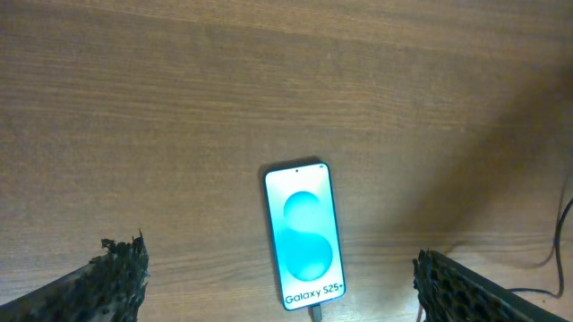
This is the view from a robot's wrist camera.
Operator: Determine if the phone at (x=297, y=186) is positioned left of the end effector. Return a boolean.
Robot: false
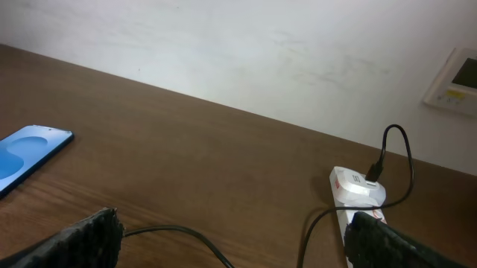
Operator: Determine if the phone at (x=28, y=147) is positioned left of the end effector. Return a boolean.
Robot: true
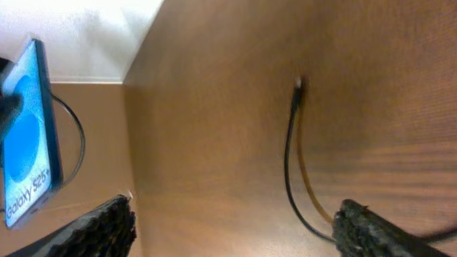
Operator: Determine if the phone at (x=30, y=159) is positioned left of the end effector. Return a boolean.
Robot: true
